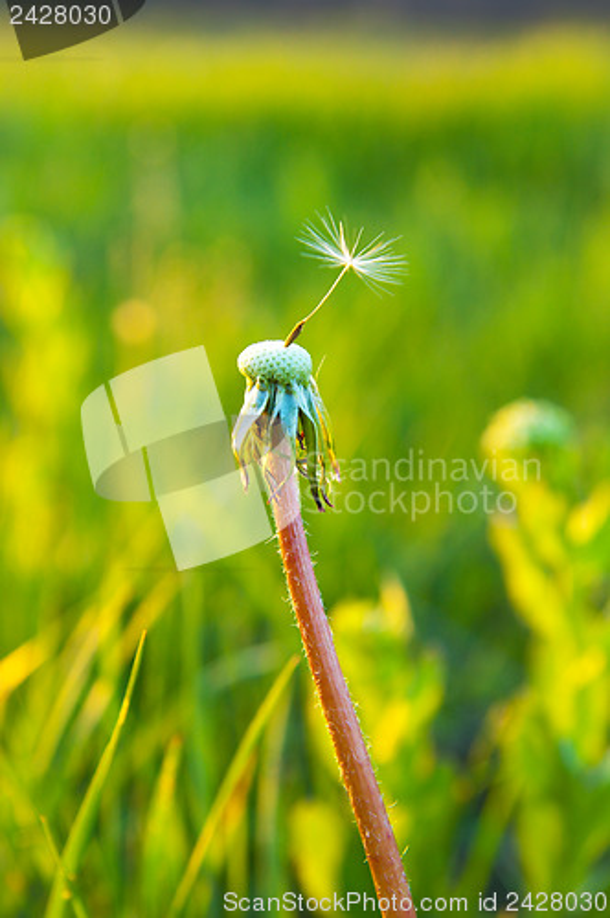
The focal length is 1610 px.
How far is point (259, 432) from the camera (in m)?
0.16
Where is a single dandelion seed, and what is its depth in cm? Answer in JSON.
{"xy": [350, 259], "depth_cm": 18.3}
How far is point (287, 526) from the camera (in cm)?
15.9
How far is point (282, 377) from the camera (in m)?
0.15
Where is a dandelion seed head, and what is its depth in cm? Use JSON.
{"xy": [276, 364], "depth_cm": 15.4}
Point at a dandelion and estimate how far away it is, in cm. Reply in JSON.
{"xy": [285, 415], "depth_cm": 15.7}
